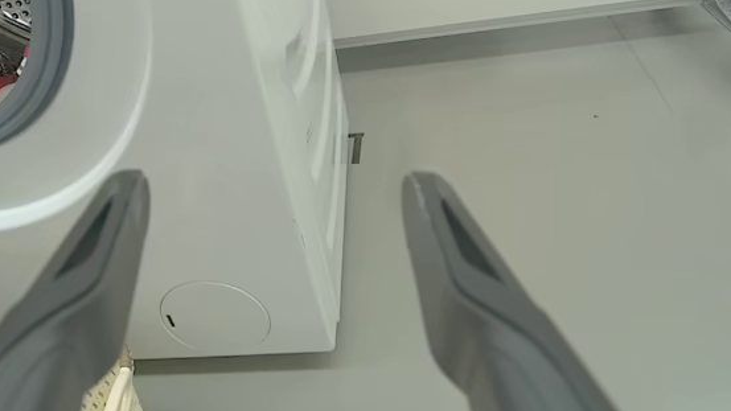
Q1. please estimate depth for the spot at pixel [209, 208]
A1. About 19.8 inches from the camera.

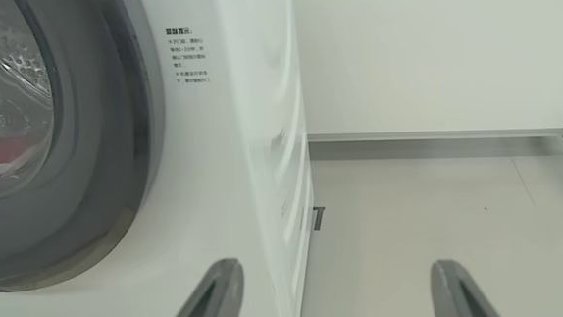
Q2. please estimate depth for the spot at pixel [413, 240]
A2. About 31.5 inches from the camera.

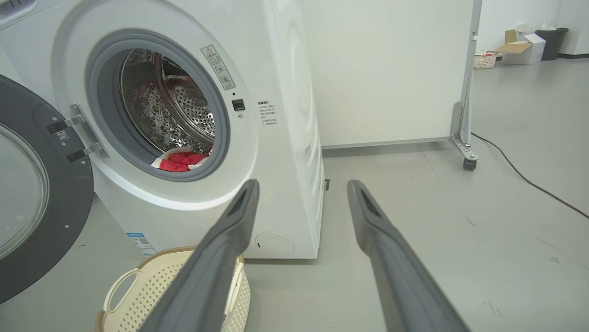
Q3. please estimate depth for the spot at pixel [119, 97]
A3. About 21.5 inches from the camera.

